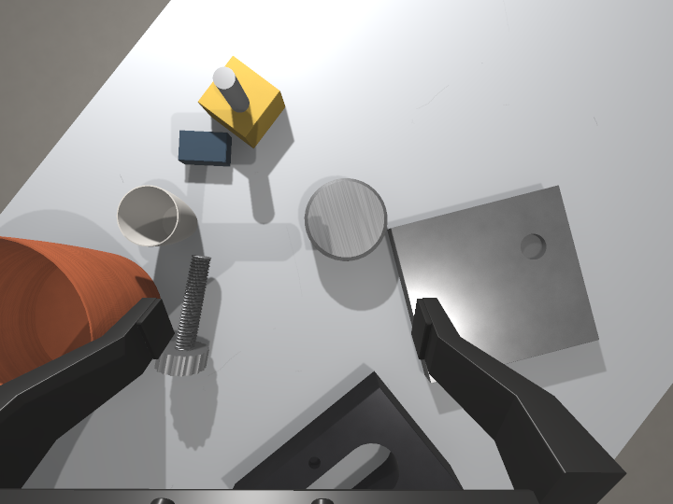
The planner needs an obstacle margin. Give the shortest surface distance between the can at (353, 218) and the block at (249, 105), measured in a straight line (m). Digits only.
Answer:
0.090
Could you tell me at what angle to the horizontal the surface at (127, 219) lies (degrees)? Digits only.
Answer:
86
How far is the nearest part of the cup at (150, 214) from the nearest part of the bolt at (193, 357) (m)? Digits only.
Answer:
0.018
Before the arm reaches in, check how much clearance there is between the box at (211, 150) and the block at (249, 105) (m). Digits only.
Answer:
0.005
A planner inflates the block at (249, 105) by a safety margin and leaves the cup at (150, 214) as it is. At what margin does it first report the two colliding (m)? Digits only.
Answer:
0.088
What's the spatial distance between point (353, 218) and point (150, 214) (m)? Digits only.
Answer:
0.213
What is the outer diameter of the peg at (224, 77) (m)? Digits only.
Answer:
0.020
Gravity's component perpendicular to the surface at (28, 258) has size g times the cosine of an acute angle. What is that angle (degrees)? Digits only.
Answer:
83
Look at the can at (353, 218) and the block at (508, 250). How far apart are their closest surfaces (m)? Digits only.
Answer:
0.005
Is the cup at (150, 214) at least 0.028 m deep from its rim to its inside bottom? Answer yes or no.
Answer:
Yes.
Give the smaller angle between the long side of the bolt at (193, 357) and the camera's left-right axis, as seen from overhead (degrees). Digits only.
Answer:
80
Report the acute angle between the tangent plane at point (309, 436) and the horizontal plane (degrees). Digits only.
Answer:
90
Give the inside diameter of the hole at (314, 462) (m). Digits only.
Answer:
0.012
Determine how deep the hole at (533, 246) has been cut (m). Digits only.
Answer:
0.006
